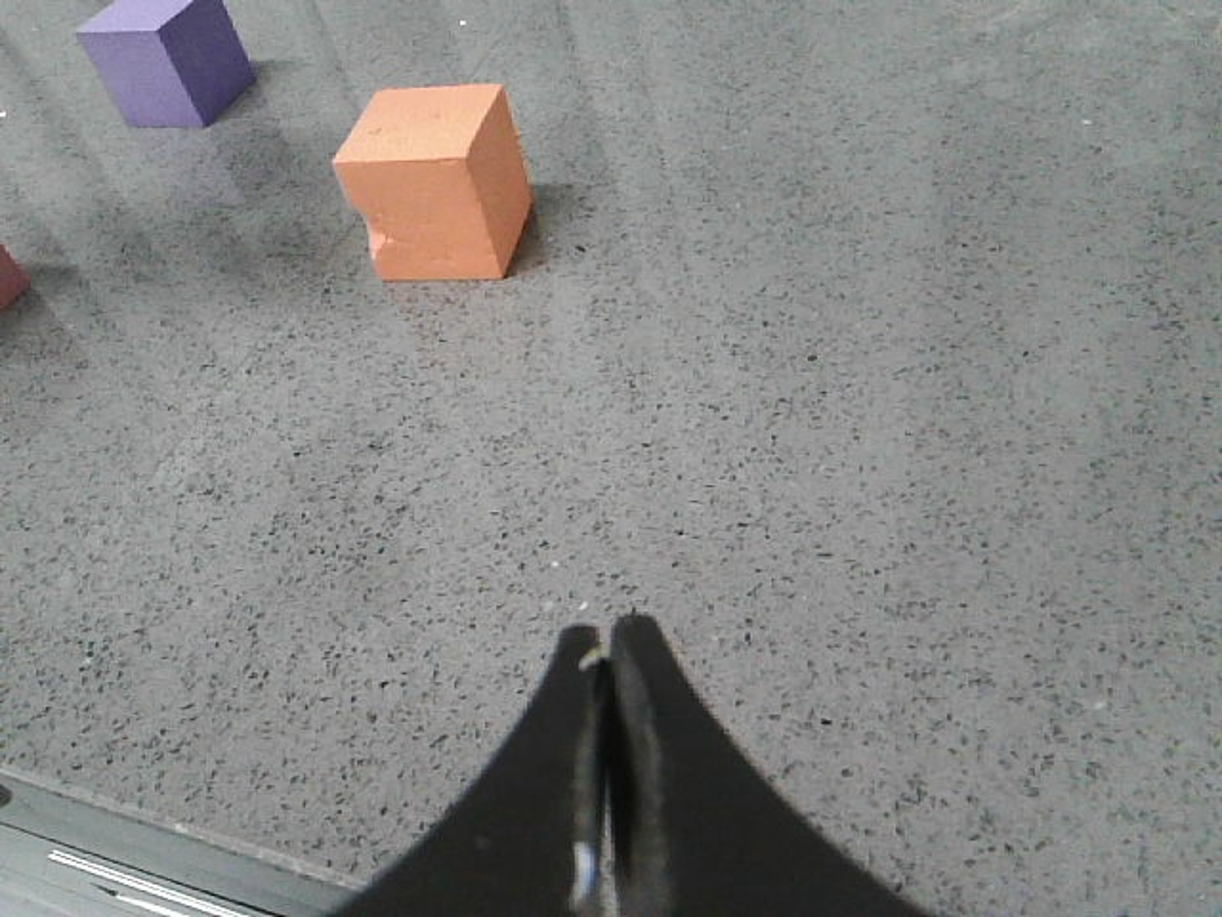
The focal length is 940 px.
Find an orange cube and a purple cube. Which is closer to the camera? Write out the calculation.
Orange cube: at (430, 170), depth ~ 38.3 cm
Purple cube: at (172, 62), depth ~ 54.2 cm
Comparison: 38.3 < 54.2
Closer: orange cube
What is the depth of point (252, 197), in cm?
50.2
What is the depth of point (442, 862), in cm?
6.7
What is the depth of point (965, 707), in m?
0.256
